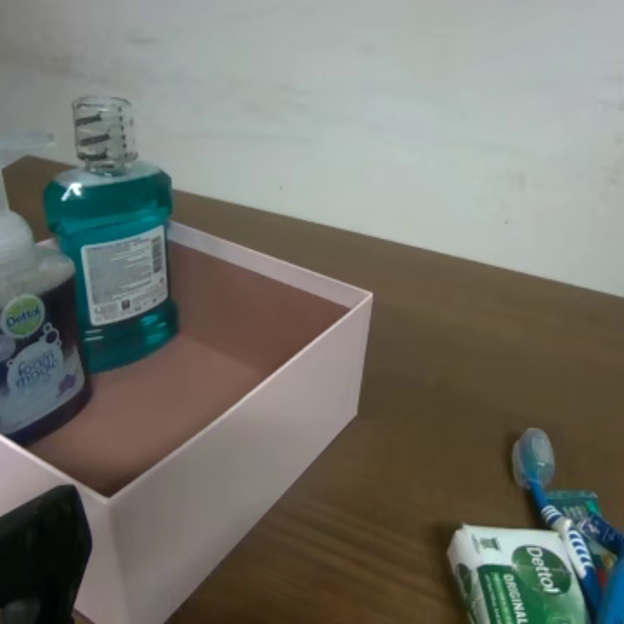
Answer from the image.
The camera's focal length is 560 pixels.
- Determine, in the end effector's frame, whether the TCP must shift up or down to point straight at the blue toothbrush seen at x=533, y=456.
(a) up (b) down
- b
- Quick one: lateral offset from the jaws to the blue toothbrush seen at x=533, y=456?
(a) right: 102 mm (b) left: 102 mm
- a
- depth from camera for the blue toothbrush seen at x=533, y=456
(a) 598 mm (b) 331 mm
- b
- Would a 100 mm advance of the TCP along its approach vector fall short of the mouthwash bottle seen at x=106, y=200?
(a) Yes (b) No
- a
